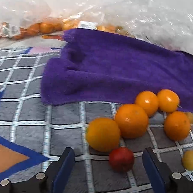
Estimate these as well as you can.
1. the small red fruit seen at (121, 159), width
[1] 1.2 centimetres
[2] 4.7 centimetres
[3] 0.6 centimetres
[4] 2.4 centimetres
[4]
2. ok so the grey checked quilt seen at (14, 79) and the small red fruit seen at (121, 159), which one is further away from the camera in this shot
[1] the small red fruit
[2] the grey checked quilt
[2]
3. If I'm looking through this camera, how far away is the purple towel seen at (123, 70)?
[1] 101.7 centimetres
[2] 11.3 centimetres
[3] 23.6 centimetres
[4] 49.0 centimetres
[3]
